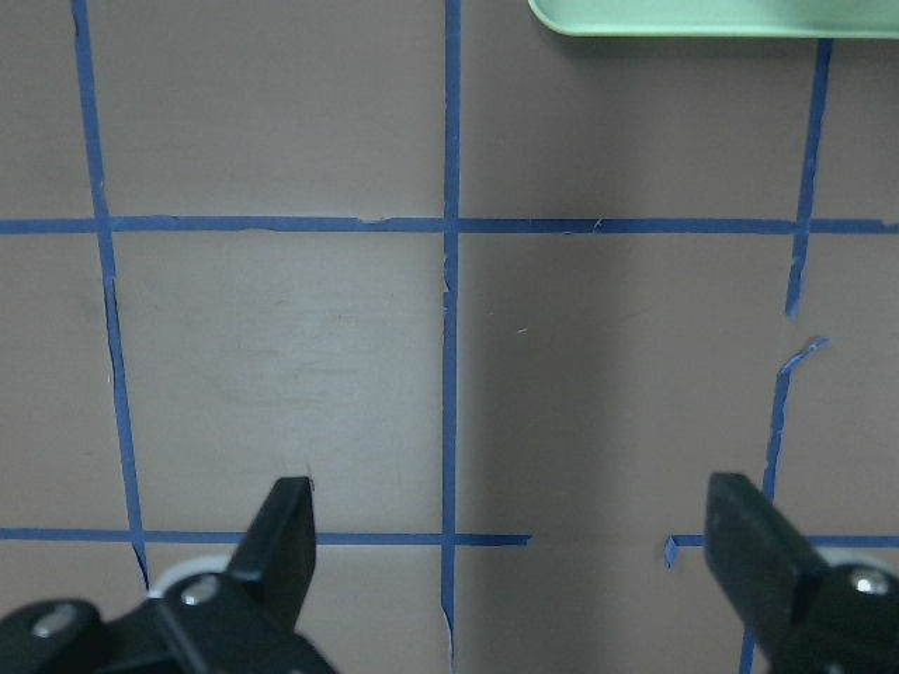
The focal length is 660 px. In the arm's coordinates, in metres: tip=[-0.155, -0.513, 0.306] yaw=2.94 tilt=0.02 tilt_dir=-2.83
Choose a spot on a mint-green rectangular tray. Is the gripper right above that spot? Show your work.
Mint-green rectangular tray: pixel (801, 24)
Where the gripper would land: (482, 304)
Gap right in the image ≈ 0.202 m
Gap up in the image ≈ 0.175 m
Image right, in the arm's axes = (cos(yaw), sin(yaw)) = (cos(2.94), sin(2.94)) = (-0.980, 0.200)
Image up, in the arm's axes = (-sin(yaw), cos(yaw)) = (-0.200, -0.980)
Move = gap right × image right + gap up × image up = 0.202 × (-0.980, 0.200) + 0.175 × (-0.200, -0.980) = (-0.233, -0.131) m
Target = tip + move = (-0.155, -0.513) + (-0.233, -0.131) = (-0.388, -0.644) m
Distance to move = √((-0.233)² + (-0.131)²) = 0.267 m
Lined up (within 0.02 m)? 0.267 ≥ 0.02, so no
